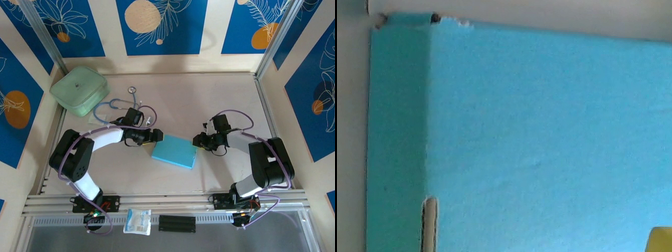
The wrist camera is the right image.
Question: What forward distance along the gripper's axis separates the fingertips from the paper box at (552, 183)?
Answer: Around 4.1cm.

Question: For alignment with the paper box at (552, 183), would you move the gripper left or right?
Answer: Right.

